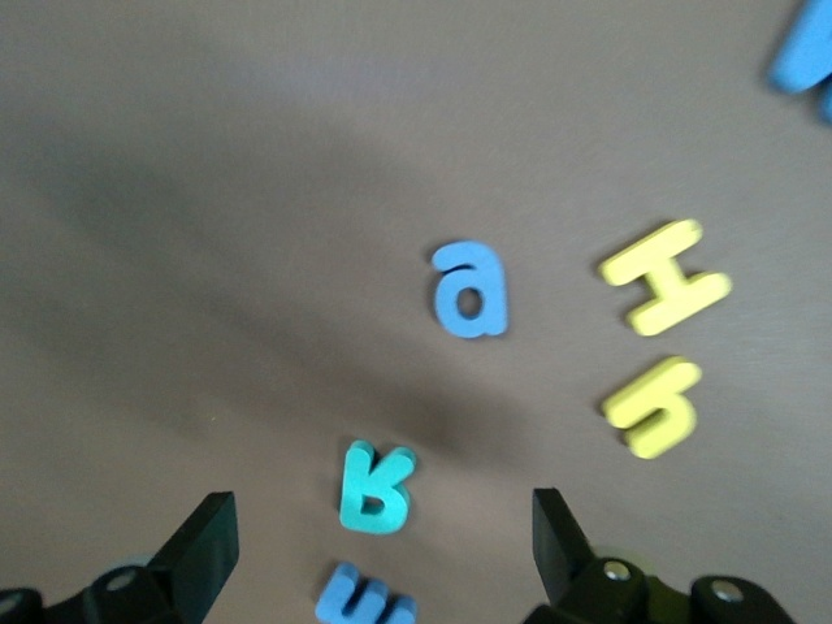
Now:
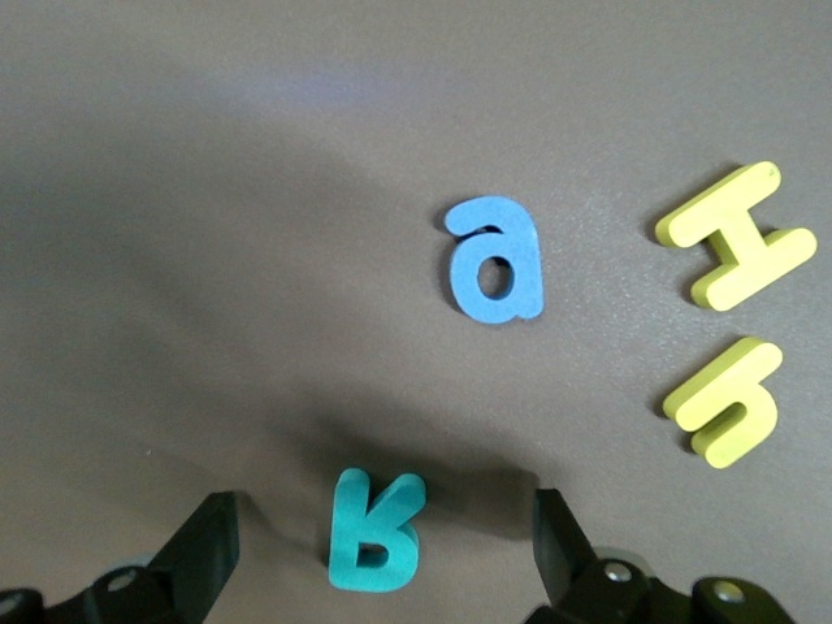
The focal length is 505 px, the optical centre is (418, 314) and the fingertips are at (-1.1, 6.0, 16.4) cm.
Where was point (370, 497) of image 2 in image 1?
[372, 462]
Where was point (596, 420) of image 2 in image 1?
[549, 415]
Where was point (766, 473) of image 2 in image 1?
[685, 465]
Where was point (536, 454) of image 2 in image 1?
[502, 438]
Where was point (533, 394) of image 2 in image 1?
[499, 392]
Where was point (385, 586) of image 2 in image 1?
[382, 530]
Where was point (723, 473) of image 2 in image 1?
[649, 463]
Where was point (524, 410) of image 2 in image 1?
[492, 404]
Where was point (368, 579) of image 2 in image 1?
[369, 523]
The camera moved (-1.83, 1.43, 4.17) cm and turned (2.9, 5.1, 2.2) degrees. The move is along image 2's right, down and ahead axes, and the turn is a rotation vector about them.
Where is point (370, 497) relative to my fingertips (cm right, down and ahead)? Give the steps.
Same point in image 1: (372, 462)
Lens distortion: small
Without the rotation = (372, 462) rotated by (-2.9, -5.1, -2.2) degrees = (331, 495)
Disparity in x = 331 - 370 = -39 px
Pixels from centre = 331 - 418 = -87 px
Depth = (focal length · move right - pixels from centre · move ahead) / disparity = (505 · (-1.83) - (-87) · 4.17) / (-39) = (-924.15 - (-362.79)) / (-39) = -561.36 / (-39) = 14.4 cm
Right of the camera = (x - centre x) · depth / focal length = (370 - 418) · 14.4 / 505 = -1.4 cm
Down from the camera = (y - centre y) · depth / focal length = (497 - 314) · 14.4 / 505 = 5.2 cm
From the fingertips = (right, down, depth) - fingertips = (-1.4, 5.2, 14.4) - (-1.1, 6.0, 16.4) = (-0.3, -0.8, -2.0) cm
Between the fingers? yes
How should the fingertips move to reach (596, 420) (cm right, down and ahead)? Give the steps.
Same point in image 1: (549, 415)
Lens distortion: small
Without the rotation = (549, 415) rotated by (-2.9, -5.1, -2.2) degrees = (507, 435)
Disparity in x = 507 - 596 = -89 px
Pixels from centre = 507 - 418 = 89 px
Depth = (focal length · move right - pixels from centre · move ahead) / disparity = (505 · (-1.83) - 89 · 4.17) / (-89) = (-924.15 - 371.13) / (-89) = -1295.28 / (-89) = 14.6 cm
Right of the camera = (x - centre x) · depth / focal length = (596 - 418) · 14.6 / 505 = 5.1 cm
Down from the camera = (y - centre y) · depth / focal length = (420 - 314) · 14.6 / 505 = 3.1 cm
From the fingertips = (right, down, depth) - fingertips = (5.1, 3.1, 14.6) - (-1.1, 6.0, 16.4) = (6.2, -2.9, -1.8) cm
Between the fingers? no
